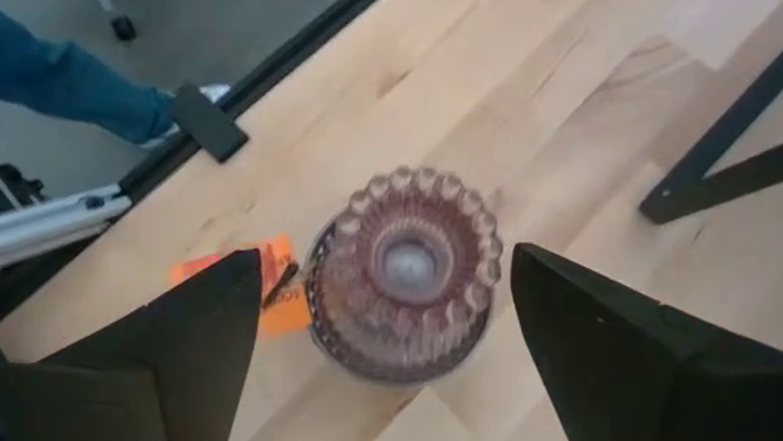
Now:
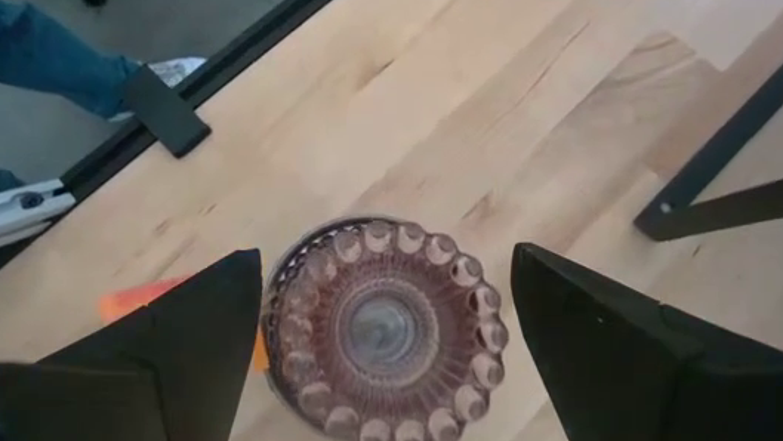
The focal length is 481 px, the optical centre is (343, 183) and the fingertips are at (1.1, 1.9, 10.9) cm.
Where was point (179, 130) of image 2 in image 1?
[221, 139]
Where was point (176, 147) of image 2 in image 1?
[219, 153]
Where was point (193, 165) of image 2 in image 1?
[235, 168]
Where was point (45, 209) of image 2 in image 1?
[105, 210]
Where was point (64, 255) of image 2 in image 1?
[122, 251]
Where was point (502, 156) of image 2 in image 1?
[512, 152]
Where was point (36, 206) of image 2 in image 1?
[98, 207]
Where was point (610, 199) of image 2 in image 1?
[613, 190]
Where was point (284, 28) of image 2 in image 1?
[311, 47]
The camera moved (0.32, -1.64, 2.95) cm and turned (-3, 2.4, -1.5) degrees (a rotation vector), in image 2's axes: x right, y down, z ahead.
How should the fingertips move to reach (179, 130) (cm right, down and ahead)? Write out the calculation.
Match in image 1: (221, 139)
Lens distortion: small
With the camera's turn undone = (221, 139) rotated by (3, -2.4, 1.5) degrees = (200, 109)
Parallax in x = 200 - 179 = 21 px
Pixels from centre = 200 - 343 = -143 px
Depth = (focal length · move right - pixels from centre · move ahead) / parallax = (481 · 0.32 - (-143) · 2.95) / 21 = (153.92 - (-421.85)) / 21 = 575.77 / 21 = 27.4 cm
Right of the camera = (x - centre x) · depth / focal length = (179 - 343) · 27.4 / 481 = -9.3 cm
Down from the camera = (y - centre y) · depth / focal length = (130 - 183) · 27.4 / 481 = -3.0 cm
From the fingertips = (right, down, depth) - fingertips = (-9.3, -3.0, 27.4) - (1.1, 1.9, 10.9) = (-10.4, -4.9, 16.5) cm
Is that point where the fingertips would close? no
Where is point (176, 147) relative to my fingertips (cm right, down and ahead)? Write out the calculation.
Match in image 1: (219, 153)
Lens distortion: small
With the camera's turn undone = (219, 153) rotated by (3, -2.4, 1.5) degrees = (198, 124)
Parallax in y = 124 - 147 = -23 px
Pixels from centre = 124 - 183 = -59 px
Depth = (focal length · move down - pixels from centre · move ahead) / parallax = (481 · (-1.64) - (-59) · 2.95) / (-23) = (-788.84 - (-174.05)) / (-23) = -614.79 / (-23) = 26.7 cm
Right of the camera = (x - centre x) · depth / focal length = (176 - 343) · 26.7 / 481 = -9.3 cm
Down from the camera = (y - centre y) · depth / focal length = (147 - 183) · 26.7 / 481 = -2.0 cm
From the fingertips = (right, down, depth) - fingertips = (-9.3, -2.0, 26.7) - (1.1, 1.9, 10.9) = (-10.4, -3.9, 15.8) cm
Is that point where the fingertips would close? no
